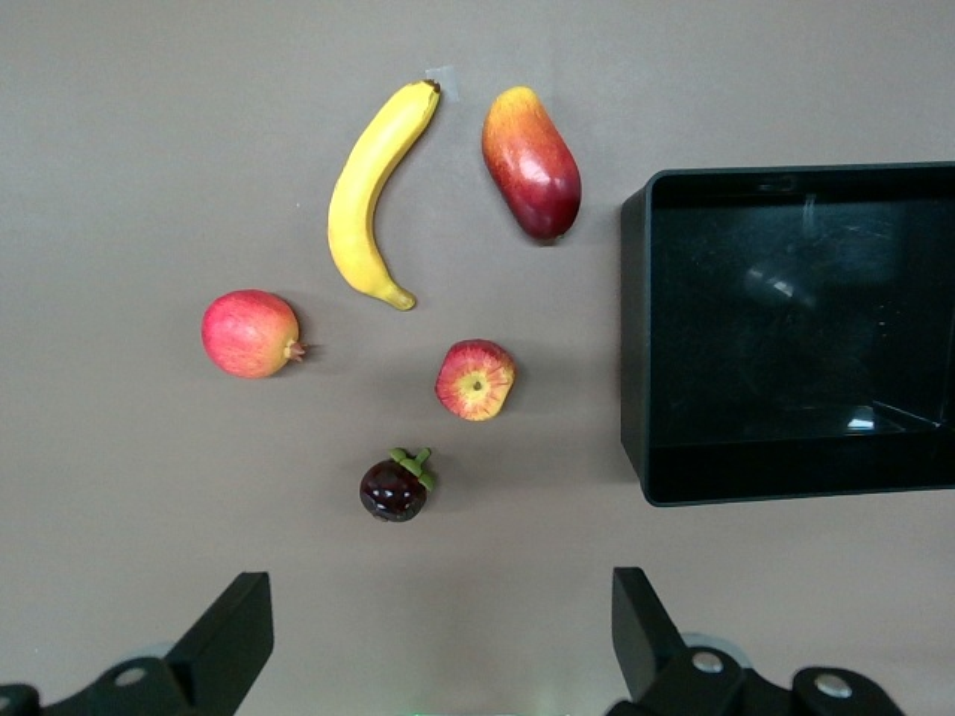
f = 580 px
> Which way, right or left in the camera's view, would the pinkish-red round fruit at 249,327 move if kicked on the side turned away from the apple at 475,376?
right
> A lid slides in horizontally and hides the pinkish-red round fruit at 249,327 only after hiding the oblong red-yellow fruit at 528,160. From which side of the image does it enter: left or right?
right
